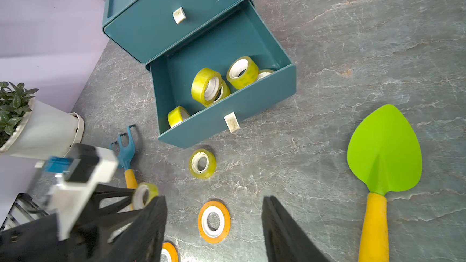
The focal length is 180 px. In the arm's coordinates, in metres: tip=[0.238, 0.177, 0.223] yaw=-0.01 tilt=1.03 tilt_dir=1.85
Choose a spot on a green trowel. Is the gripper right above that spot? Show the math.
Green trowel: pixel (383, 152)
Where the gripper would land: (272, 211)
Offset right in the image ≈ 0.149 m
Offset up in the image ≈ 0.063 m
Image right, in the arm's axes = (cos(yaw), sin(yaw)) = (cos(-0.01), sin(-0.01)) = (1.000, -0.010)
Image up, in the arm's axes = (-sin(yaw), cos(yaw)) = (0.010, 1.000)
Move = offset right × image right + offset up × image up = 0.149 × (1.000, -0.010) + 0.063 × (0.010, 1.000) = (0.150, 0.062) m
New position = tip + move = (0.238, 0.177) + (0.150, 0.062) = (0.388, 0.239) m
Length of the move = √(0.150² + 0.062²) = 0.162 m
Lined up (within 0.02 m)? 0.162 ≥ 0.02, so no
